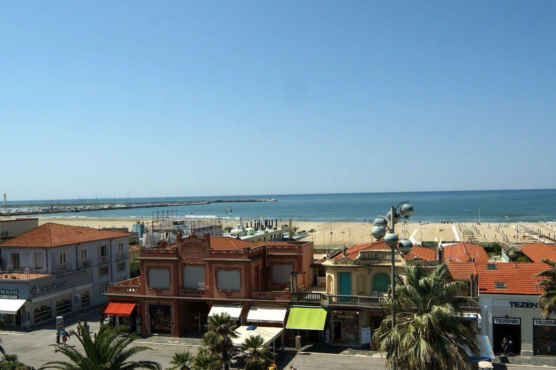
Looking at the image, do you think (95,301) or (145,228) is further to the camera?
(145,228)

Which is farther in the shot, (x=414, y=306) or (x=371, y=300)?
(x=371, y=300)

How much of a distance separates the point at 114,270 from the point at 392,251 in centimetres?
4100

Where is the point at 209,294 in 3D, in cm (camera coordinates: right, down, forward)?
(-495, 801, 3523)

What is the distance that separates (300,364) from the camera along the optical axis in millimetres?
28755

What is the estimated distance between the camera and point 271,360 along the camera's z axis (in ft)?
57.0

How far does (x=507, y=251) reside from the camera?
49423 millimetres

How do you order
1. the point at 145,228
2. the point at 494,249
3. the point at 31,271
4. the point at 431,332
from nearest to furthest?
1. the point at 431,332
2. the point at 31,271
3. the point at 494,249
4. the point at 145,228

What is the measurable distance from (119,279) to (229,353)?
36.0 metres

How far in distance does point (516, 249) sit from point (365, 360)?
2865cm

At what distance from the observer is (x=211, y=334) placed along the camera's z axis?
1658cm

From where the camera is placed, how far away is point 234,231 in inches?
2271

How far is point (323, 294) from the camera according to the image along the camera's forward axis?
106ft

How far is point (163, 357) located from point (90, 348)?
1321 cm

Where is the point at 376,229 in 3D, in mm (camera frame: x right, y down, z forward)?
(2647, 1220, 12856)

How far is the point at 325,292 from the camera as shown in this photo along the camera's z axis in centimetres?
3356

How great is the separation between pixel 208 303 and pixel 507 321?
20.1 metres

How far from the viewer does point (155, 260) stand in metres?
36.4

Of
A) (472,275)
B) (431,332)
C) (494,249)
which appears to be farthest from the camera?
(494,249)

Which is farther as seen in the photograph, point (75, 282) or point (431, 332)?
point (75, 282)

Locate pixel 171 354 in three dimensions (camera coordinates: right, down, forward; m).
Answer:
(-6.83, 10.93, 31.34)

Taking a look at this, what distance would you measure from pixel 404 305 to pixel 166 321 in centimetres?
2521

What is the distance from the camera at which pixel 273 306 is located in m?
33.3
